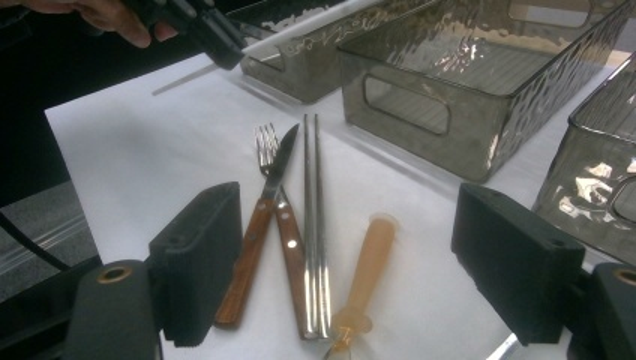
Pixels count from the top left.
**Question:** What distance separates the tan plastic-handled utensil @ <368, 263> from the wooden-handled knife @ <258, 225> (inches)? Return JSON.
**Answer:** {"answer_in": 3.2}

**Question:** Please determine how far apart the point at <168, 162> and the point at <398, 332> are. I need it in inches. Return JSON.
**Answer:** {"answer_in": 10.3}

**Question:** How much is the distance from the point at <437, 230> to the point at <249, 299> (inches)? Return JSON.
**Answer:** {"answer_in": 5.2}

